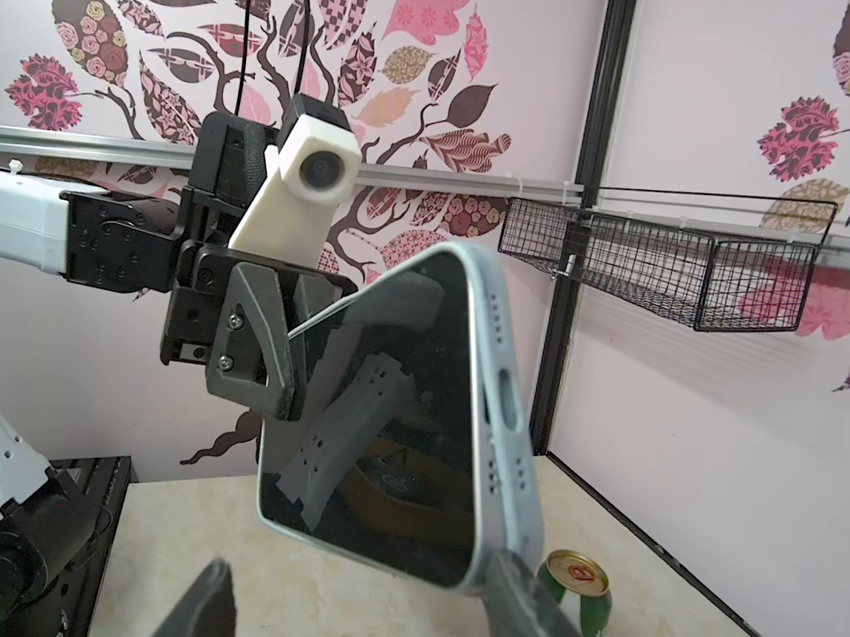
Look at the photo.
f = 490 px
<question>How much does the wrist need to advance for the fingertips to be even with the phone at pixel (x=401, y=493)? Report lengths in centimeters. Round it.</question>
<answer>3 centimeters</answer>
<question>How far is the phone at pixel (x=401, y=493) laterally from where the fingertips are? Report lengths in centimeters. Round it.</question>
<answer>Right by 1 centimeter</answer>
